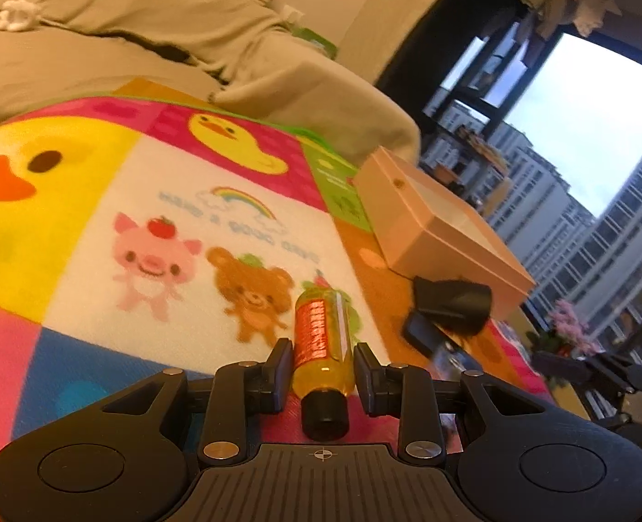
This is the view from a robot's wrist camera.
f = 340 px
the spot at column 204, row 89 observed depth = 713 millimeters
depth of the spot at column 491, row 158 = 2000 millimeters
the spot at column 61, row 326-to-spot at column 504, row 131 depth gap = 2312 millimeters
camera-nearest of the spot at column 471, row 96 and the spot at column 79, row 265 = The spot at column 79, row 265
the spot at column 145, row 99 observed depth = 317 millimeters
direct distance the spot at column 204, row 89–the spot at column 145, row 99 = 464 millimeters
